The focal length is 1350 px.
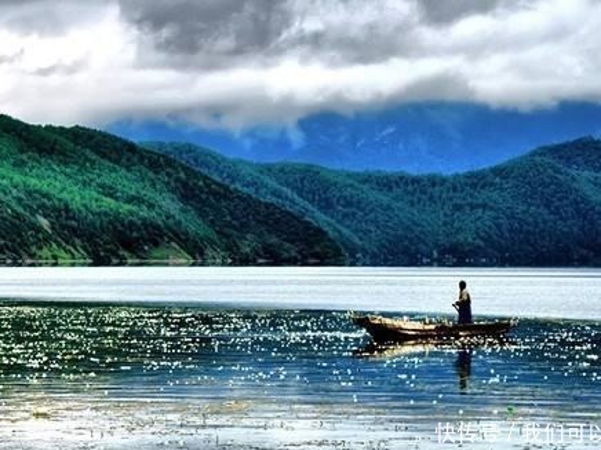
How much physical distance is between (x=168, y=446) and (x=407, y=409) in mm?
13098

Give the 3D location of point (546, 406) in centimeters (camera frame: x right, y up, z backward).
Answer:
(973, -720, -5364)

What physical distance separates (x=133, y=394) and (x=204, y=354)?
22.0m

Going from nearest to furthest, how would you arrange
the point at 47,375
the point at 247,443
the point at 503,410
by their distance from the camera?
the point at 247,443
the point at 503,410
the point at 47,375

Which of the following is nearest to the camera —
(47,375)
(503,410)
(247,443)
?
(247,443)

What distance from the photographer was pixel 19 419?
47.8 m

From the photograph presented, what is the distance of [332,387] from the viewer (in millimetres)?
60266

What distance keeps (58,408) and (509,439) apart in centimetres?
1755

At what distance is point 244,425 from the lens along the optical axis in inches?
1839

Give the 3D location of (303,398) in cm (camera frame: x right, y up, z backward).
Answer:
(14, -716, -5567)

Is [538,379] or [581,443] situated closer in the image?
[581,443]

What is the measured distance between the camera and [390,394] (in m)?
57.4

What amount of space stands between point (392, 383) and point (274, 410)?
478 inches

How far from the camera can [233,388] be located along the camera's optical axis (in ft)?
195

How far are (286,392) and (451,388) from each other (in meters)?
7.57

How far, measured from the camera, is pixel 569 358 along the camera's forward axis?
257 ft

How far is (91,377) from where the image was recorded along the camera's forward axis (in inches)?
2493

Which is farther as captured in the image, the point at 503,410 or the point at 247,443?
the point at 503,410

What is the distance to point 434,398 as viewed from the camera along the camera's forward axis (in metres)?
56.0

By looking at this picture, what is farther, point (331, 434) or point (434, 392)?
point (434, 392)

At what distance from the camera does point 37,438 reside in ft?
142

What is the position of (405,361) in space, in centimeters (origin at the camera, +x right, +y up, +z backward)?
(583, -755, -7490)

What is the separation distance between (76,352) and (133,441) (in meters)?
35.4
